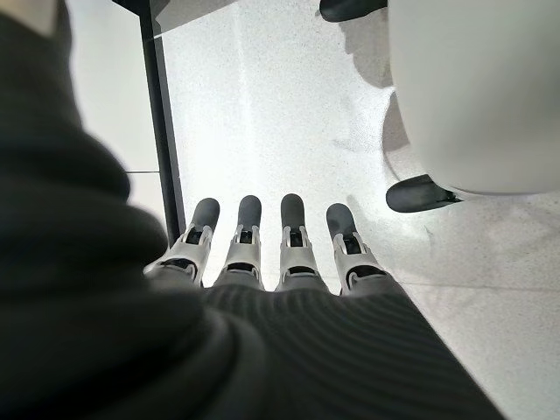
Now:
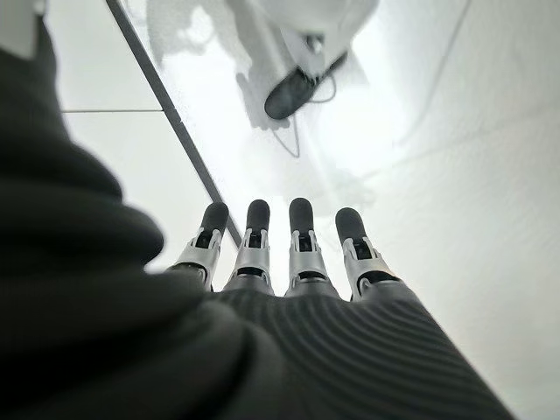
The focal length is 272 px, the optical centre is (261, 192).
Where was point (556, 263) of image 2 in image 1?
out of view
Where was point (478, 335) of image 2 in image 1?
out of view
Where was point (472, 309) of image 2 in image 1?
out of view
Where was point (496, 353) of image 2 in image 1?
out of view
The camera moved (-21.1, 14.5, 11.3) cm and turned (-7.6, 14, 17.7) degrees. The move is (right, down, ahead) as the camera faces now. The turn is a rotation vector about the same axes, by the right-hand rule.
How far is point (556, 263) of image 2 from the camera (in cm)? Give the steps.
Match in image 1: out of view, so can't triangulate
Estimated depth: about 52.8 cm
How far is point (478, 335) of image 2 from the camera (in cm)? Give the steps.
Match in image 1: out of view, so can't triangulate
Estimated depth: about 57.9 cm
